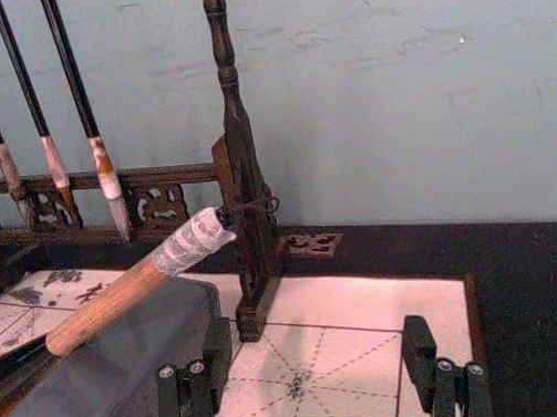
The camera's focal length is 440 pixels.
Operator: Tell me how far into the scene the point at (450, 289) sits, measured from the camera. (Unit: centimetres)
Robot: 29.8 centimetres
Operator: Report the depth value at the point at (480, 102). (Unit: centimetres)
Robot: 33.4 centimetres
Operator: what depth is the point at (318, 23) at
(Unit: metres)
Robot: 0.343 metres
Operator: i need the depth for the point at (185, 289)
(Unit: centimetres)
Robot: 24.6 centimetres
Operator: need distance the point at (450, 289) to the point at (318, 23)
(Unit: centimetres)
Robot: 22.7 centimetres
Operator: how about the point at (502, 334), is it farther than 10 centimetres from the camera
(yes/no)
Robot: yes
